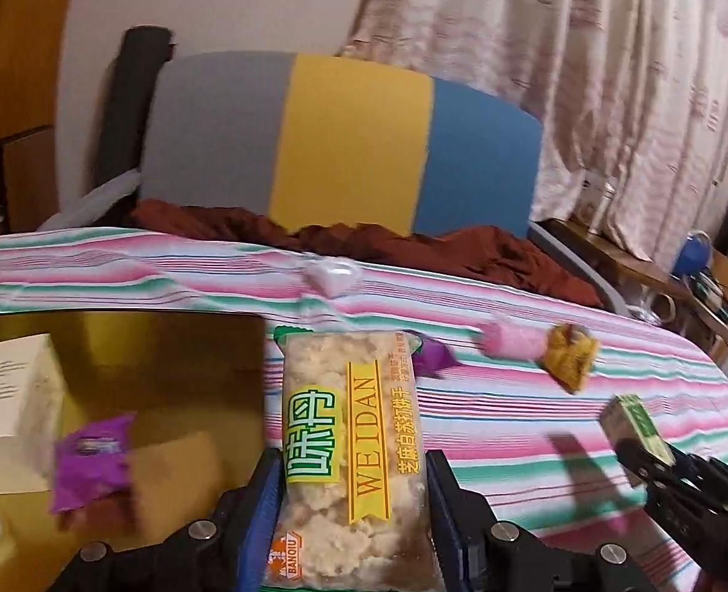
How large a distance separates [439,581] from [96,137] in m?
1.49

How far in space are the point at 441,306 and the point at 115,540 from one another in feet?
1.27

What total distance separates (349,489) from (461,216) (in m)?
1.02

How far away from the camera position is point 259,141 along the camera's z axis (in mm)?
886

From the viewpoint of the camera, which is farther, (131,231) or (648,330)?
(648,330)

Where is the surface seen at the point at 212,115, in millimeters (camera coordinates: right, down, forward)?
(-383, -489, 851)

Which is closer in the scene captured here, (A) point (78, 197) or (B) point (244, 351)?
(B) point (244, 351)

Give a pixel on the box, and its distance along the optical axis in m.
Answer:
(122, 335), 0.233 m

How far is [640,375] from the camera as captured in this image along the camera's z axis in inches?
16.49

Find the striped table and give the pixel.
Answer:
(507, 421)

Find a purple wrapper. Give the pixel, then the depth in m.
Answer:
[91, 464], 0.142 m

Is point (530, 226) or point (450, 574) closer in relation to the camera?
point (450, 574)

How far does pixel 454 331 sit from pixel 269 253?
0.24 meters

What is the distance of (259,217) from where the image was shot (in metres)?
0.57

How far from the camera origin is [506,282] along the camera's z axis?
0.65 metres

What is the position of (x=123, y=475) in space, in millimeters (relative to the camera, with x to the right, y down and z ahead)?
(-127, 89, 151)

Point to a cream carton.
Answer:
[11, 396]

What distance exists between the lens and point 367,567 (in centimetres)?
7.8

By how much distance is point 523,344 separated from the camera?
1.165ft

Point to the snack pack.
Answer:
[351, 458]

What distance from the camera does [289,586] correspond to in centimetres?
7.4

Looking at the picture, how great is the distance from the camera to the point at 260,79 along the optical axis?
850 mm
